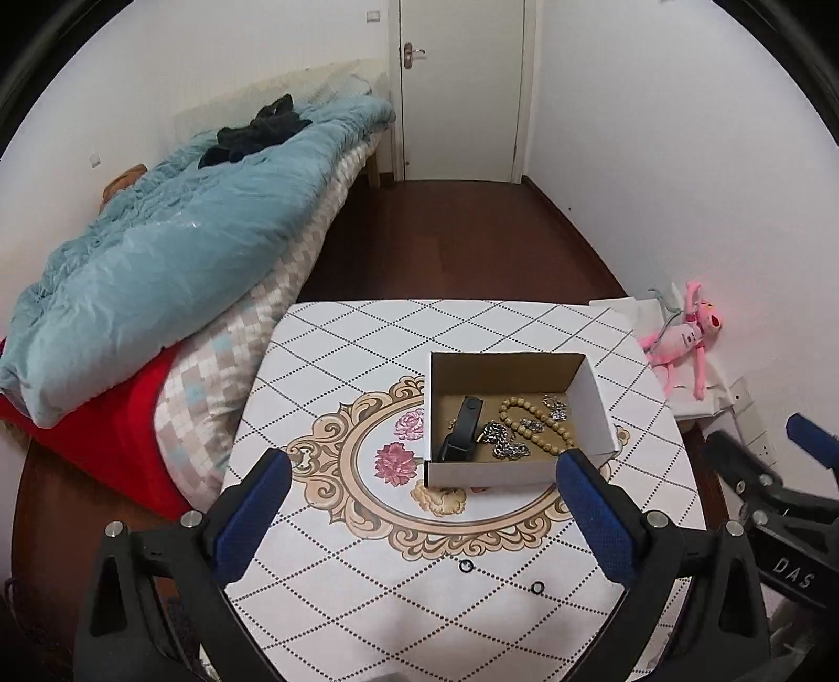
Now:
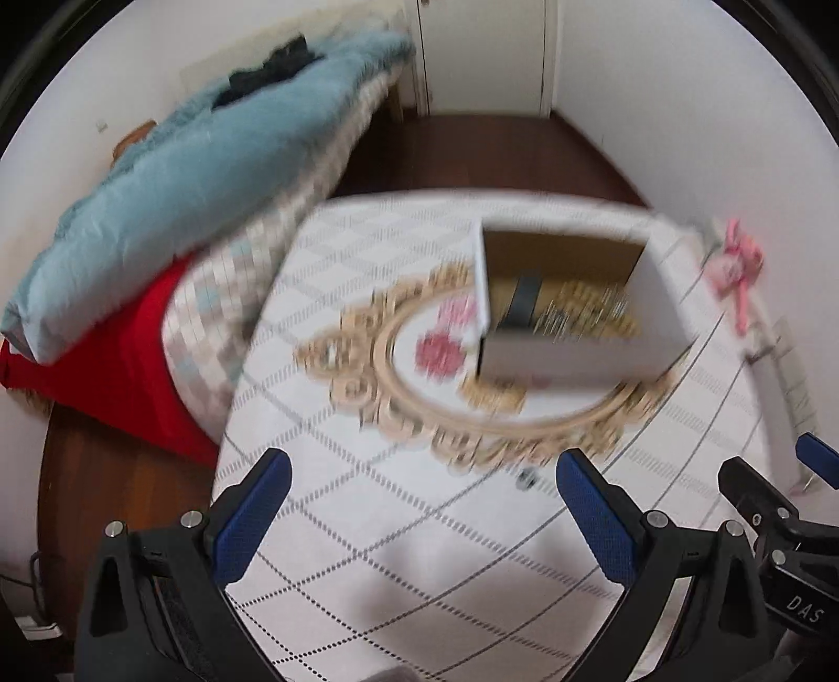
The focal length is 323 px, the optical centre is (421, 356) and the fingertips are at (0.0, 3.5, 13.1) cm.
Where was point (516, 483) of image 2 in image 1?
[458, 568]
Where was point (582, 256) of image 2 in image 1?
[524, 370]
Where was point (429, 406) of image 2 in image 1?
[386, 508]
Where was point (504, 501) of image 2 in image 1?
[448, 581]
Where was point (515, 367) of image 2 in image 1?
[455, 481]
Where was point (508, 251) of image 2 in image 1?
[455, 372]
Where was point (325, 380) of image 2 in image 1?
[300, 480]
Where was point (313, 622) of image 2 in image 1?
[297, 669]
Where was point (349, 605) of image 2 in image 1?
[325, 659]
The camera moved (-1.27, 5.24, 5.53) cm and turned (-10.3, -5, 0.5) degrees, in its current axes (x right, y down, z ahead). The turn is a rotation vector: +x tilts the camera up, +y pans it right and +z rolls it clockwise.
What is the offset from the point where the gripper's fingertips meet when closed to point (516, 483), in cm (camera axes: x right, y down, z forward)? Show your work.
Match in image 1: (458, 568)
Lens distortion: too large to triangulate
Depth by eye ≈ 21.7 cm
Right of the camera ≈ 7.0 cm
Down from the camera ≈ 9.3 cm
From the fingertips = (right, down, depth) − fingertips = (7.0, 9.3, 21.7) − (0.0, 3.5, 13.1) = (7.0, 5.8, 8.6) cm
If I closed now, would that point be between the fingertips? no
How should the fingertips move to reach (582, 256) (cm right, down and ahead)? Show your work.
Match in image 1: (524, 370)
Lens distortion: too large to triangulate
Depth by eye ≈ 27.3 cm
Right of the camera ≈ 15.5 cm
Down from the camera ≈ -9.7 cm
From the fingertips = (right, down, depth) − fingertips = (15.5, -9.7, 27.3) − (0.0, 3.5, 13.1) = (15.5, -13.2, 14.2) cm
If I closed now, would that point be between the fingertips? no
